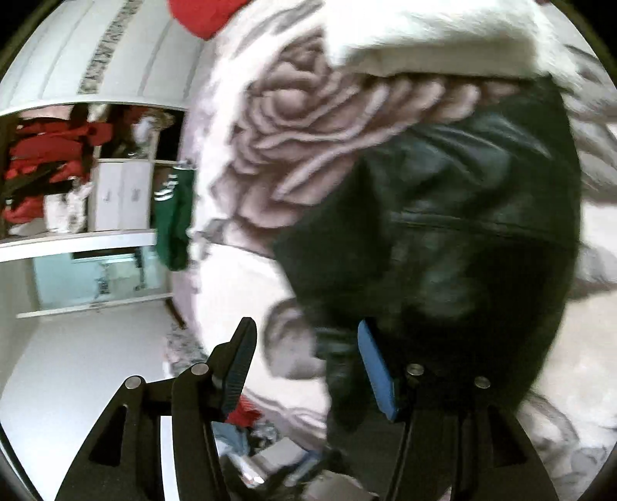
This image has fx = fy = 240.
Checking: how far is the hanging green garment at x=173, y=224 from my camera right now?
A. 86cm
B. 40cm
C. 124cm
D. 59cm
D.
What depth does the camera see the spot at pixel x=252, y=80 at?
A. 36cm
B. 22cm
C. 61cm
A.
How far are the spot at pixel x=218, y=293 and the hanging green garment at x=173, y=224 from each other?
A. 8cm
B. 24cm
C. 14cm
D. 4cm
B.
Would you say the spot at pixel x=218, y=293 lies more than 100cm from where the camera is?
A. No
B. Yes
A.
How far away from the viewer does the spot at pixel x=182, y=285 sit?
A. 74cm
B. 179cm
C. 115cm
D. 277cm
A.
